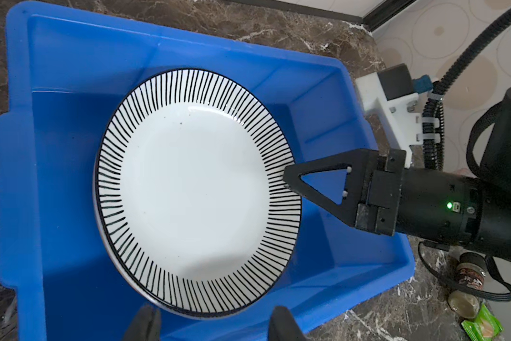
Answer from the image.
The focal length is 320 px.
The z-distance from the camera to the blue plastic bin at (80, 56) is 26.2 centimetres.
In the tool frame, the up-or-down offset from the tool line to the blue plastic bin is 2.9 centimetres up.
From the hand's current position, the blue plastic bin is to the left.
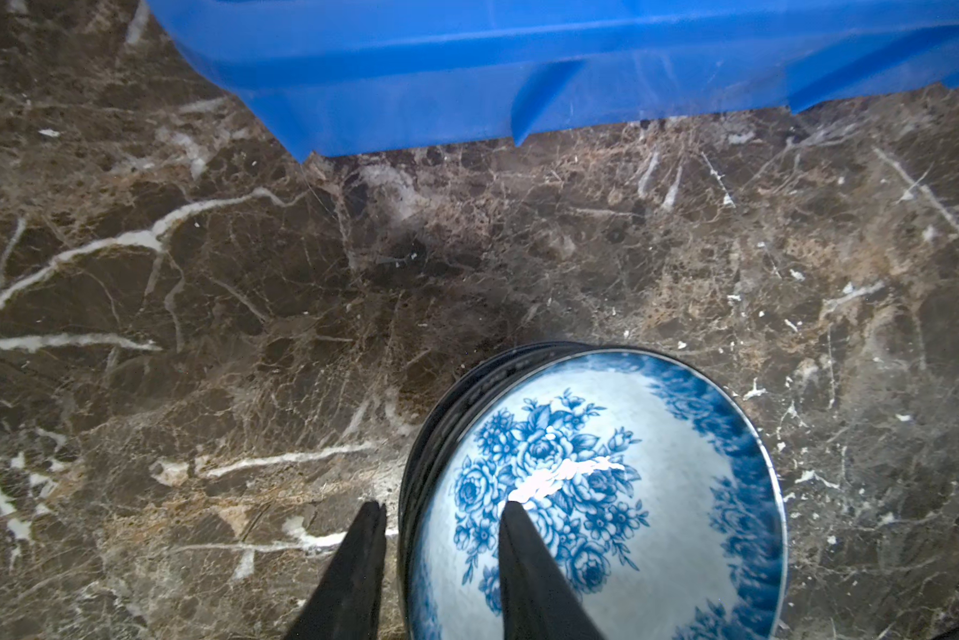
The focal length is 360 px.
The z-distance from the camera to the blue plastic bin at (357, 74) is 8.6 centimetres.
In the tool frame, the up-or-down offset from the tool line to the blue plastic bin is 9.8 centimetres up.
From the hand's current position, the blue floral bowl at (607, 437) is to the right.
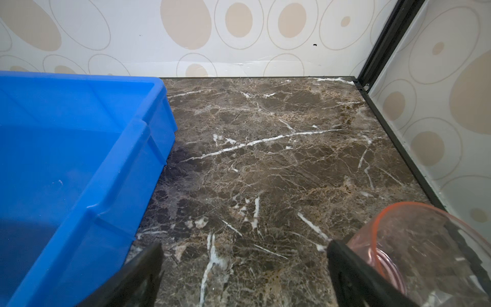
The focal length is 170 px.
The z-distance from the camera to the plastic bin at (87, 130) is 29.7 centimetres.
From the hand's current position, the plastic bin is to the left.
